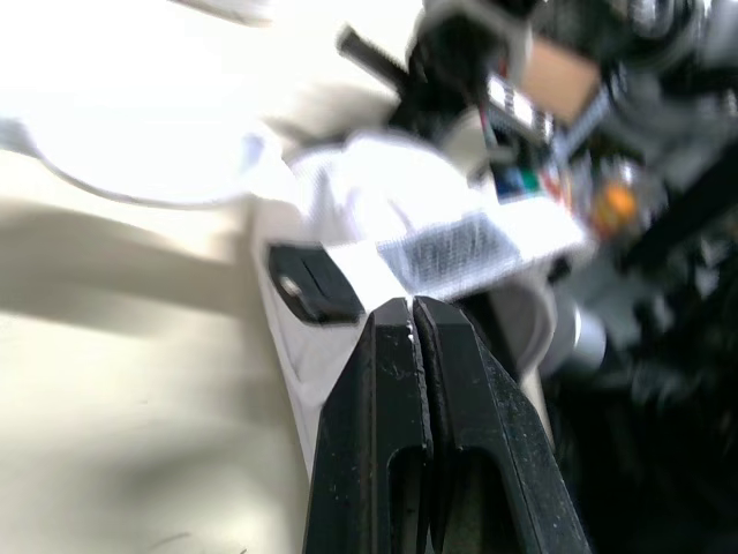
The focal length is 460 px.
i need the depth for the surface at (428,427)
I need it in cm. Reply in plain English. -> The surface at (428,427) sits 6.1 cm from the camera.
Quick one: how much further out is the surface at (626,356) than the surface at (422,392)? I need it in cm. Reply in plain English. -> From the camera, the surface at (626,356) is more distant than the surface at (422,392) by 36.0 cm.
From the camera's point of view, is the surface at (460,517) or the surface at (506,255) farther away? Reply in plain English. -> Of the surface at (506,255) and the surface at (460,517), the more remote from the camera is the surface at (506,255).
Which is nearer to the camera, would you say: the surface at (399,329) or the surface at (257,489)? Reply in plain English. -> In the depth comparison of the surface at (399,329) and the surface at (257,489), the closer one is the surface at (399,329).
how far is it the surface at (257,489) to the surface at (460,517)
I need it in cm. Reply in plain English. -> distance from the surface at (257,489) to the surface at (460,517) is roughly 11.9 cm
